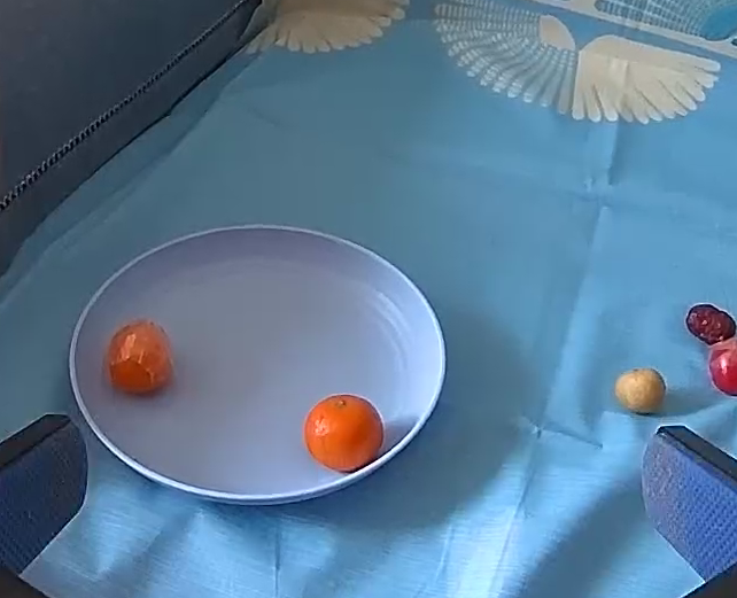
Judging by eye, the spot at <581, 459> is 44 cm from the camera.
In this image, the depth of the spot at <609, 577> is roughly 38 cm.
distance from the spot at <609, 577> to the spot at <654, 381> is roughly 12 cm
The range from the camera to the spot at <22, 375> is 44 cm.
The distance from the spot at <382, 576> to the spot at <587, 37> is 57 cm.
The distance from the spot at <581, 459> to the spot at <196, 577> is 20 cm.
The spot at <196, 577> appears at a camera distance of 38 cm.
